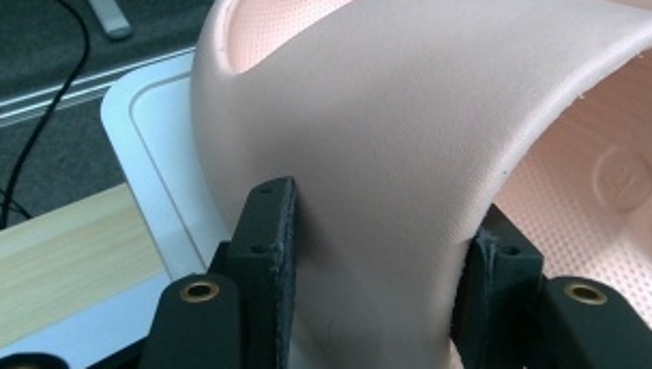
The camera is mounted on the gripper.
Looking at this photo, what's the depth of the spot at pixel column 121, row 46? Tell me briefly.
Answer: Roughly 134.3 cm.
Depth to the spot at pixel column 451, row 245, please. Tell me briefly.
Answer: Looks like 7.4 cm.
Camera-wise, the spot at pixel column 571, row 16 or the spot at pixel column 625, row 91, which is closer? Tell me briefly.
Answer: That would be the spot at pixel column 571, row 16.
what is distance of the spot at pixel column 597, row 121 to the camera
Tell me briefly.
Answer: The camera is 12.0 cm from the spot at pixel column 597, row 121.
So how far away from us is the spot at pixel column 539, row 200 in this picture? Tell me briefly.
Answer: That's 12.3 cm.
